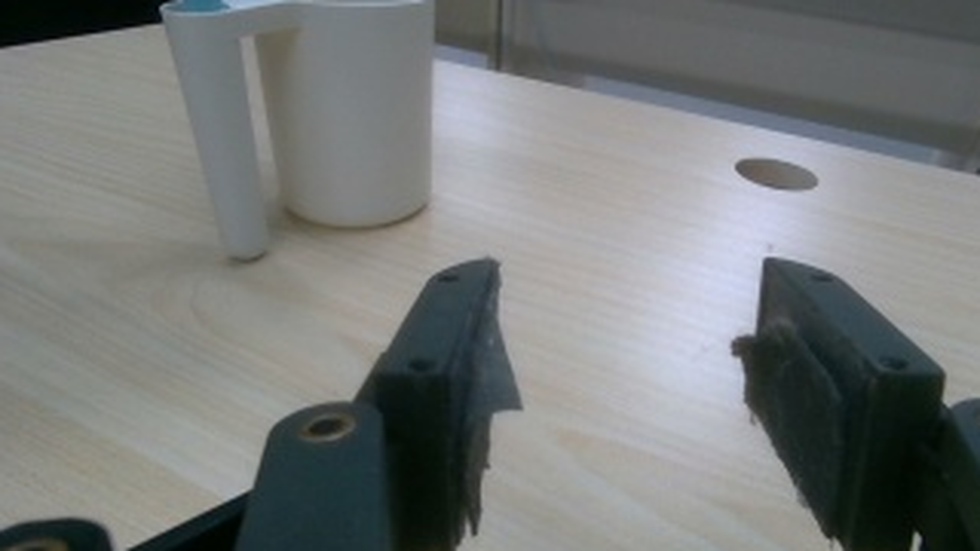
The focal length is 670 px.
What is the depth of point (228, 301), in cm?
24.5
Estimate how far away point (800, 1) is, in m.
1.444
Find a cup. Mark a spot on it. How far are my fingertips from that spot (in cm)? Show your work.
Where the fingertips would meet: pixel (621, 305), depth: about 11.2 cm
Cup: pixel (338, 26), depth: about 24.7 cm
Forward = object depth - fingertip depth = 24.7 - 11.2 = 13.5 cm
Right of the fingertips: about -9.4 cm
Down from the fingertips: about -9.6 cm
Straight-line distance = sqrt(forward^2 + right^2 + down^2) = sqrt(13.5^2 + (-9.4)^2 + (-9.6)^2) = 19.0 cm
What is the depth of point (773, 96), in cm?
157.9
